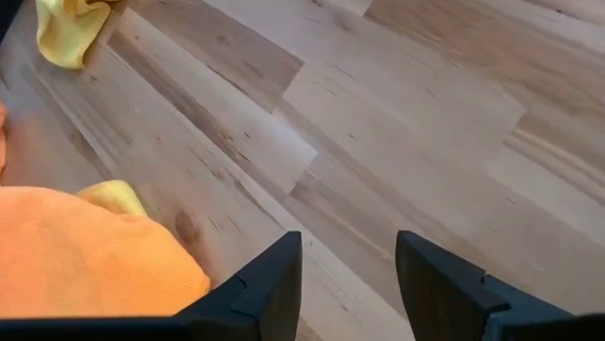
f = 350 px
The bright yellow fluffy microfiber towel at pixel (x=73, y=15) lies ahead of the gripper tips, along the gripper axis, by 0.287 metres.
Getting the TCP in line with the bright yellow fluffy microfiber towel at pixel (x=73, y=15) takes 0.262 metres left and 0.097 metres up.
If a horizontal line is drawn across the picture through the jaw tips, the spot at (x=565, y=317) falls below it.
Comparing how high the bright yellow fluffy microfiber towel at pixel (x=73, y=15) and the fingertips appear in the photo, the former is higher.
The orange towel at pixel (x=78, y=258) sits 0.223 metres from the gripper's fingertips.
